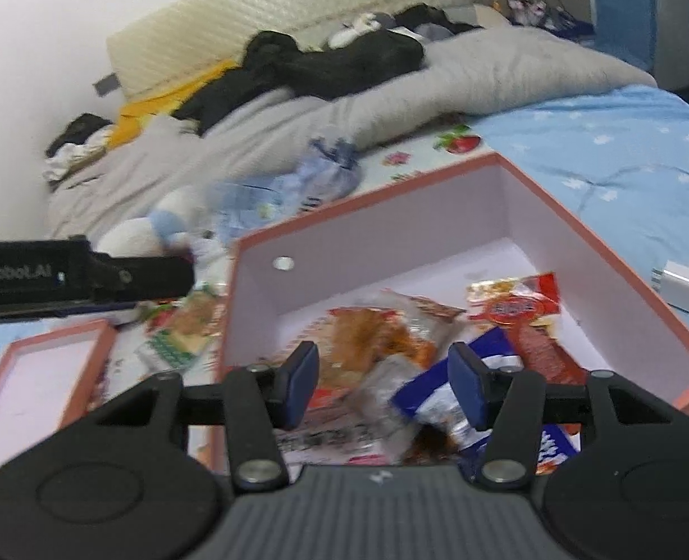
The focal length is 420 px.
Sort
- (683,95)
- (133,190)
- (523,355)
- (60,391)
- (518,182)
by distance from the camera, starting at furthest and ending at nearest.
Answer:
(683,95)
(133,190)
(60,391)
(518,182)
(523,355)

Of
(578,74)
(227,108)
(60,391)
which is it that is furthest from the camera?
(227,108)

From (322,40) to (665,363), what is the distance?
195.2 centimetres

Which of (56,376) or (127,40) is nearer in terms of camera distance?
(56,376)

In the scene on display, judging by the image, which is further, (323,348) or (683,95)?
(683,95)

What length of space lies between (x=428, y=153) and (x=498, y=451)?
0.701 m

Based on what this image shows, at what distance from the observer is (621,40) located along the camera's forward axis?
47.27 inches

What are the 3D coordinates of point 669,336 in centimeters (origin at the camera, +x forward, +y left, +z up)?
(20.1, -20.2, -4.0)

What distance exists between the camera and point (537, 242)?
396mm

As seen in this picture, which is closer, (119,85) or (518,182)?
(518,182)

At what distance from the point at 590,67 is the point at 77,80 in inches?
95.61

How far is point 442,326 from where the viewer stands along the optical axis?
0.383 metres

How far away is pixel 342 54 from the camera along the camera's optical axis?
942mm

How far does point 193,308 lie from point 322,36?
165.3 centimetres

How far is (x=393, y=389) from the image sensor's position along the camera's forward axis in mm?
307

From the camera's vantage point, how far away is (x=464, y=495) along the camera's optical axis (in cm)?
5.2

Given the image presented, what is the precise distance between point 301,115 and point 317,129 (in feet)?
0.345

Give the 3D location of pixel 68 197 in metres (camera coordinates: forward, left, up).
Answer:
(1.083, 0.873, 0.237)

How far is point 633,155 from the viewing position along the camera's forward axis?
0.515 meters

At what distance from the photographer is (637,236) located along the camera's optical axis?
40.2 centimetres

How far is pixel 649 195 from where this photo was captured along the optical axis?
44.2 centimetres

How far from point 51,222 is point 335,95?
0.933m

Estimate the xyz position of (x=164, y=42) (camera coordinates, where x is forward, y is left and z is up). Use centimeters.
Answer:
(167.9, 92.0, 114.3)
